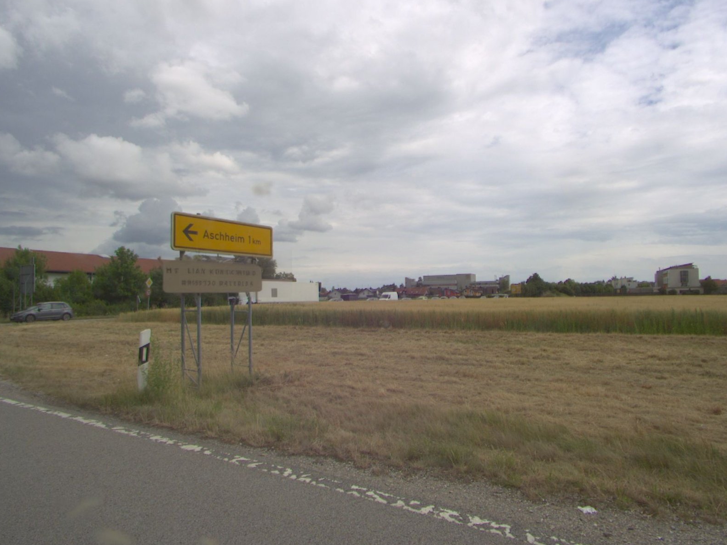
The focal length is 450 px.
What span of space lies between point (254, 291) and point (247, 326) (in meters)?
14.6

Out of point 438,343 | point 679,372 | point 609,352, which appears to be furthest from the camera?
point 438,343

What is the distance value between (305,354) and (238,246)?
5.22 metres

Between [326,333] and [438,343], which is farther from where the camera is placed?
[326,333]

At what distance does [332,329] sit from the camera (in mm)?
20769

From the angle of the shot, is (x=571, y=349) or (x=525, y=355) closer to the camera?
(x=525, y=355)

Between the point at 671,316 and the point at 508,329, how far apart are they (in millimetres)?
6043

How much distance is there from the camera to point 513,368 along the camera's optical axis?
985cm

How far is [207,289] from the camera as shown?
7810 millimetres

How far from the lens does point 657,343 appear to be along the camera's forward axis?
557 inches

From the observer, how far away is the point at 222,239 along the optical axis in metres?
8.07

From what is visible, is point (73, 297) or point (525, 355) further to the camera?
point (73, 297)

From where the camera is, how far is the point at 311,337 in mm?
17038

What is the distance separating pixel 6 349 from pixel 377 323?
14.4 meters

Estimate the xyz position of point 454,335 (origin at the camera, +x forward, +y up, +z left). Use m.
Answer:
(17.15, -2.34, -3.47)

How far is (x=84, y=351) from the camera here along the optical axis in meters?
13.7

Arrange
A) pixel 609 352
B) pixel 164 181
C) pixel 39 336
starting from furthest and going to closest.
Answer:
1. pixel 39 336
2. pixel 609 352
3. pixel 164 181

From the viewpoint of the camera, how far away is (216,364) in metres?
10.9

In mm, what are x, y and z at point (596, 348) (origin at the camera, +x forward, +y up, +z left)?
(12462, -2035, -6497)

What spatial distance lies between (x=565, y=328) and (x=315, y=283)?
53.8 metres

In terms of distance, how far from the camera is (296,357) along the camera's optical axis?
1214cm

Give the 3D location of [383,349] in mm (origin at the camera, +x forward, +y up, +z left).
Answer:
(12918, -2135, -580)

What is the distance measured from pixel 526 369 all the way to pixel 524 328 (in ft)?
31.8
